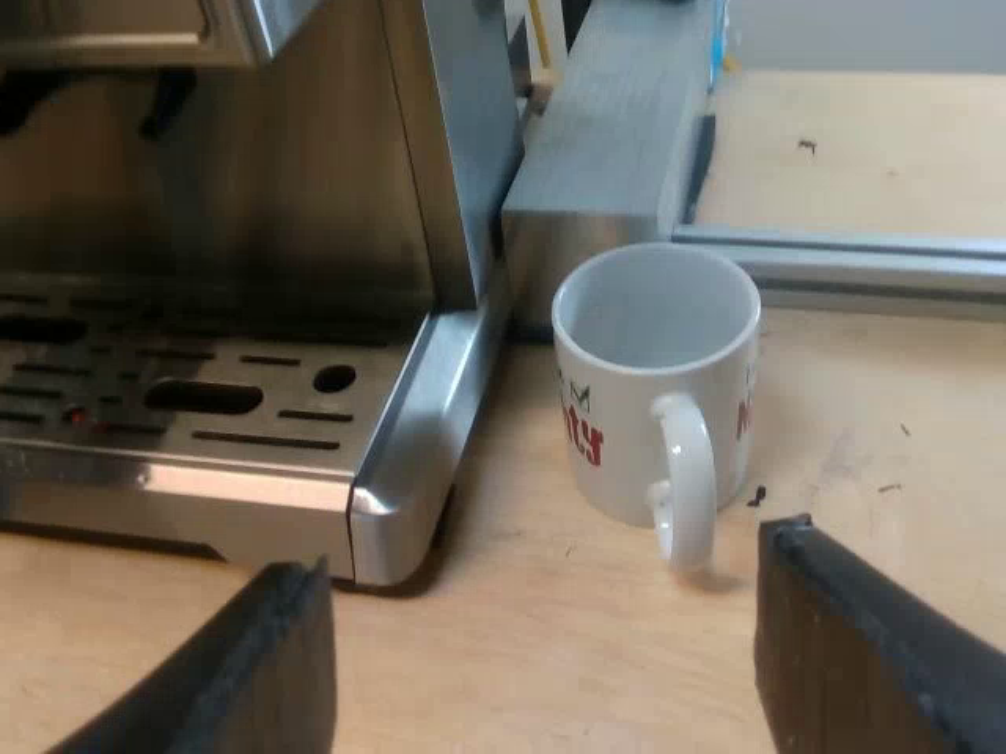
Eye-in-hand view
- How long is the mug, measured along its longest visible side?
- about 11.8 centimetres
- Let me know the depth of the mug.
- about 34.8 centimetres
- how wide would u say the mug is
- about 7.6 centimetres
